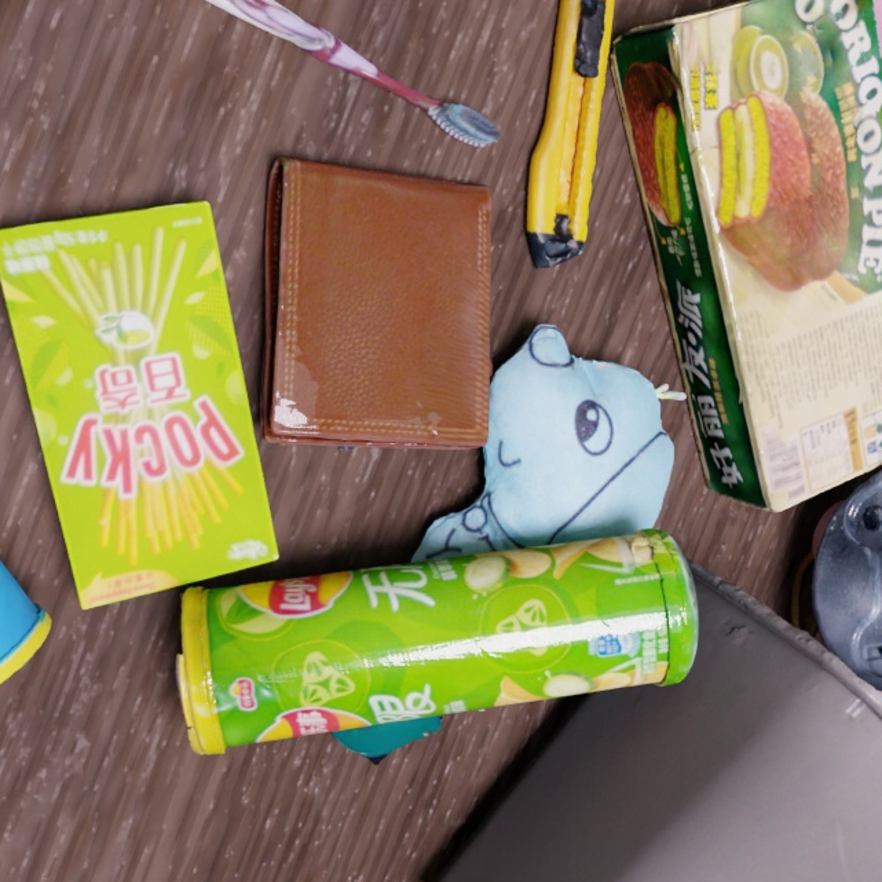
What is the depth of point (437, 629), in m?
0.515
